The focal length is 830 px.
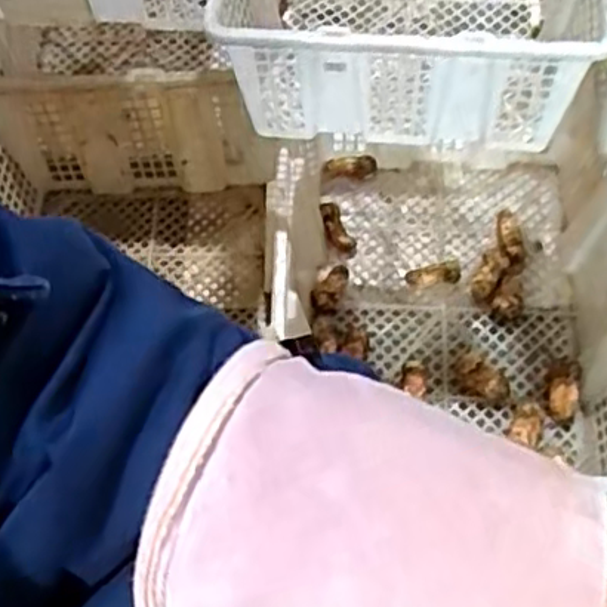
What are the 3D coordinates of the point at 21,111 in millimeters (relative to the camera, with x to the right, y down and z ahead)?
(-326, -221, 935)

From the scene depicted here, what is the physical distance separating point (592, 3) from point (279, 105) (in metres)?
0.305

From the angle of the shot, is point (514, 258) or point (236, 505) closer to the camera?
point (236, 505)

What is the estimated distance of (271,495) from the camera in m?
0.254

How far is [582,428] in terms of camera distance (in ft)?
2.926

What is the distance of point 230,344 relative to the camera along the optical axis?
0.950 ft

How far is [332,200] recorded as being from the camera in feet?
3.382

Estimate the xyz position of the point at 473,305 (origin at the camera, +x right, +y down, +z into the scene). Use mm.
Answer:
(194, 2, 968)

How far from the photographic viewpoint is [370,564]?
24.6cm

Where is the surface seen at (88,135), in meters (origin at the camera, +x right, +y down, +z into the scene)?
(-0.260, -0.202, 0.977)

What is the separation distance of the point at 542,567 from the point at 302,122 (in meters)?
0.675

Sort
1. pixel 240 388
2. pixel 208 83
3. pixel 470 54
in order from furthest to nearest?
pixel 208 83, pixel 470 54, pixel 240 388

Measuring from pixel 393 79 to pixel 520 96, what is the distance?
116 millimetres

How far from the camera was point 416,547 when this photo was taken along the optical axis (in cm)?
24.6

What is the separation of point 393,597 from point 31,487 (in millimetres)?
112

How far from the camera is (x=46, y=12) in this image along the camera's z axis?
2.979 feet

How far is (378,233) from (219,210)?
20.0 centimetres

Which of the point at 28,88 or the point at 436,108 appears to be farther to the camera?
the point at 28,88

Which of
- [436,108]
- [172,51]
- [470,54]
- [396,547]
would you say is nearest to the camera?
[396,547]

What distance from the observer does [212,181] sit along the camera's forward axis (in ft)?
3.412

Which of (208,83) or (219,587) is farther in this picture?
(208,83)

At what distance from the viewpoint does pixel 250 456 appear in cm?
25.8

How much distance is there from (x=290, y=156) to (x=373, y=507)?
643mm
